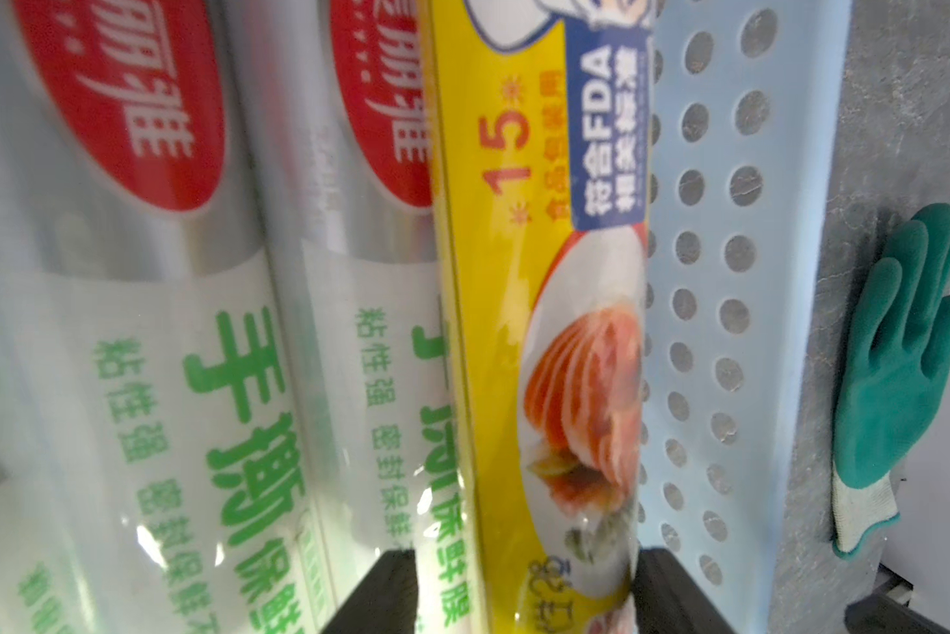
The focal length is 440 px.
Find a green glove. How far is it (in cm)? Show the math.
Pixel: (905, 323)
Edge pixels: (835, 550), (946, 204)
Size in pixels = √((946 − 835)² + (550 − 204)²) = 363 px
Physical size ≈ 22.8 cm
Depth = focal length × physical size ÷ size in pixels = 440 × 22.8 ÷ 363 = 27.6 cm
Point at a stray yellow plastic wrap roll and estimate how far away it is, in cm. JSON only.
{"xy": [532, 11], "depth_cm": 5.9}
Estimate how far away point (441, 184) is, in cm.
6.8
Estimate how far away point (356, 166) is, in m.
0.081
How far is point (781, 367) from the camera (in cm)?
10.1
